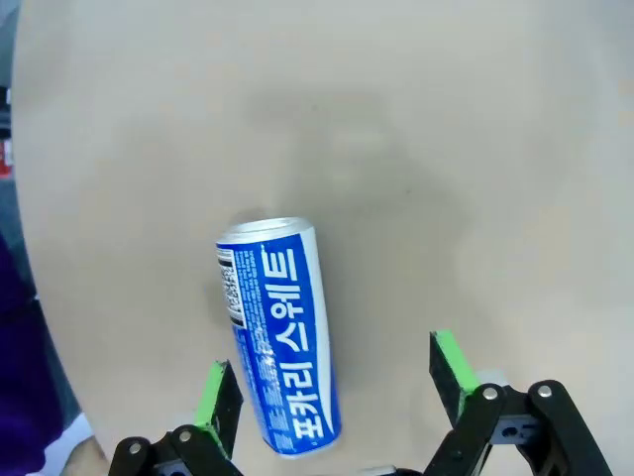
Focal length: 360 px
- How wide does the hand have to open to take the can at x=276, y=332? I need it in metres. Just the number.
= 0.048
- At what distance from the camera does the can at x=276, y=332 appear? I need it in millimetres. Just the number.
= 173
